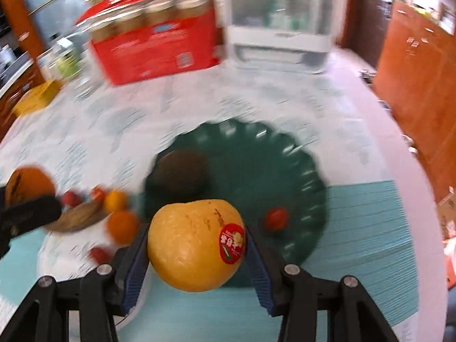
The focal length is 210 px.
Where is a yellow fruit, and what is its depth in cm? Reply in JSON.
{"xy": [196, 243], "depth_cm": 8.8}
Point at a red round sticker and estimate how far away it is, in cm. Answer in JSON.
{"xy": [232, 243], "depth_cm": 9.2}
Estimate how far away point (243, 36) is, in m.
0.367
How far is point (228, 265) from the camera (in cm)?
9.0
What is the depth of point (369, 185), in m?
0.246
